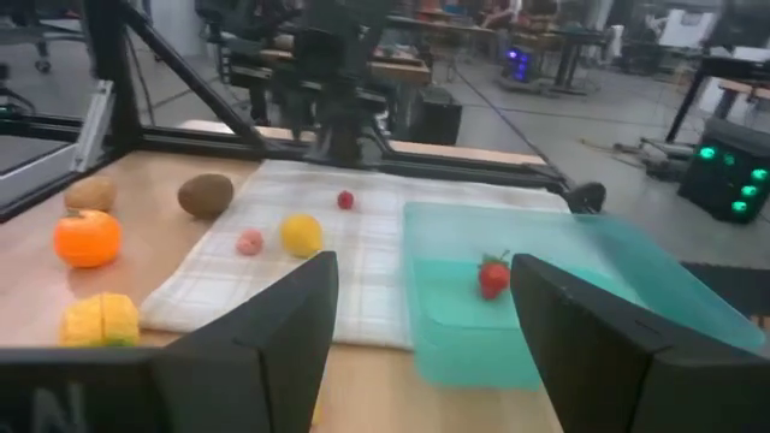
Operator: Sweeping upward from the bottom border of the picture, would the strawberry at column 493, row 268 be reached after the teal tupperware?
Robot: Yes.
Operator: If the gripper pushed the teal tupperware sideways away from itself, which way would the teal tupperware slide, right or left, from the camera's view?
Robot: Right.
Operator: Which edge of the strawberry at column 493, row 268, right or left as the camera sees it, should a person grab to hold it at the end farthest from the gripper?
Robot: Right.
